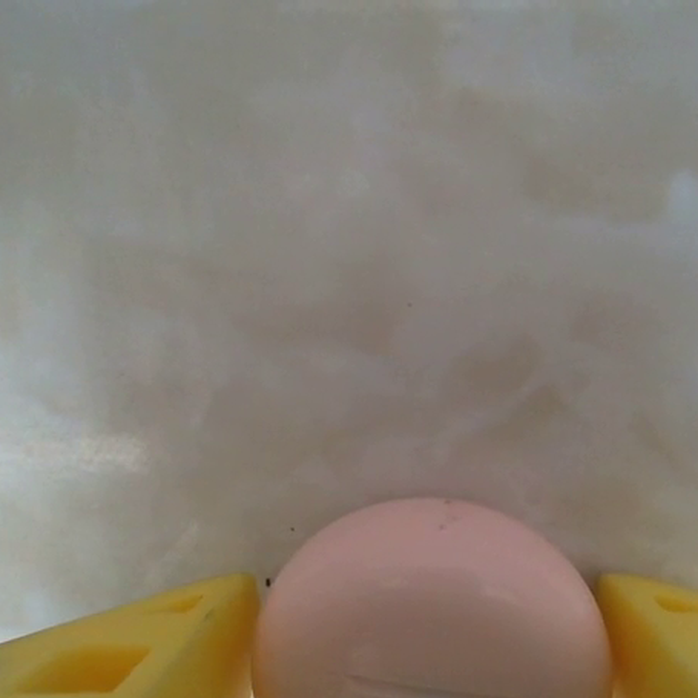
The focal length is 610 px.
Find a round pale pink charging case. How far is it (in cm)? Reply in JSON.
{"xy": [430, 617], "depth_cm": 7.3}
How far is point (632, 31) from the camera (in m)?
0.069
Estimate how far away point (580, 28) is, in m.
0.069
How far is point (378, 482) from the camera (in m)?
0.088
